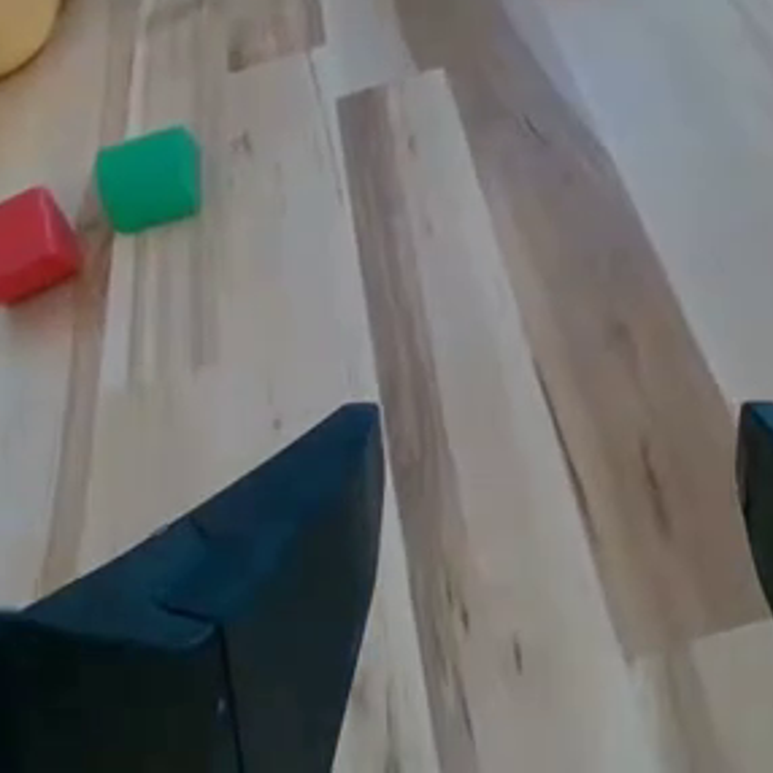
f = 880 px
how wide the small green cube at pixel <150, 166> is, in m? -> Approx. 0.034 m.
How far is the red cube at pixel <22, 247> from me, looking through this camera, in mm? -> Approx. 292 mm.
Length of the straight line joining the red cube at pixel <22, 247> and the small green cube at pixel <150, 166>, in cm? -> Approx. 5.0 cm.
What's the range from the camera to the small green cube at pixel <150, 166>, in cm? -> Approx. 31.1 cm.
